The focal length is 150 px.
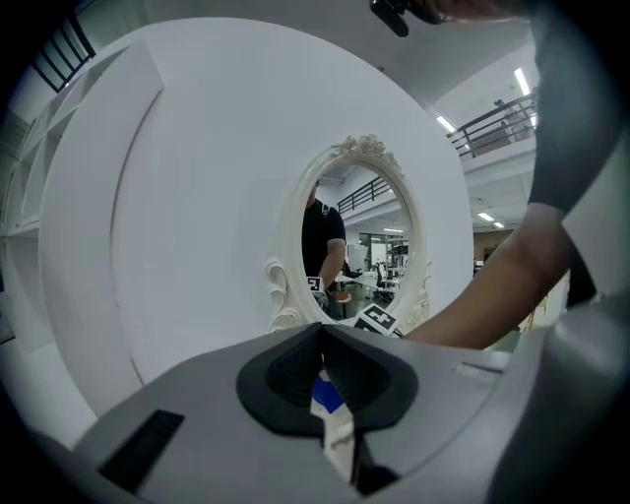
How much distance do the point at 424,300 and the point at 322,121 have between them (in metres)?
0.794

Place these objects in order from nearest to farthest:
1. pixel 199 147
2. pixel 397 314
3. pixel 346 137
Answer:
1. pixel 199 147
2. pixel 346 137
3. pixel 397 314

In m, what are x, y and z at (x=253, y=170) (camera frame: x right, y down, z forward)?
(-0.179, -0.222, 0.360)

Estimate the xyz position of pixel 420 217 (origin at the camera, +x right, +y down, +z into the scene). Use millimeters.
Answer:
(405, -137, 513)

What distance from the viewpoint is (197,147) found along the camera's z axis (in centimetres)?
31.3

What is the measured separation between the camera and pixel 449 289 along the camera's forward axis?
634 mm

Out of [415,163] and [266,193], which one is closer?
[266,193]

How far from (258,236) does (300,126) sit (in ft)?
1.224

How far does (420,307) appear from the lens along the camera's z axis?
53.3 cm

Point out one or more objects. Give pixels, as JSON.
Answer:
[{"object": "mirror", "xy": [358, 245]}]

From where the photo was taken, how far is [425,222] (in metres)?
0.542

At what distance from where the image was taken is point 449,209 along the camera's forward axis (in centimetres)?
63.8

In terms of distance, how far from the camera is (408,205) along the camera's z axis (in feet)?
1.719

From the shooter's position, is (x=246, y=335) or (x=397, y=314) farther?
(x=397, y=314)

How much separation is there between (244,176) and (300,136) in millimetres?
213

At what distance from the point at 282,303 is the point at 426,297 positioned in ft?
1.918

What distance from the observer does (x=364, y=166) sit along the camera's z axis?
47.8cm

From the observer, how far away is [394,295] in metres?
0.545
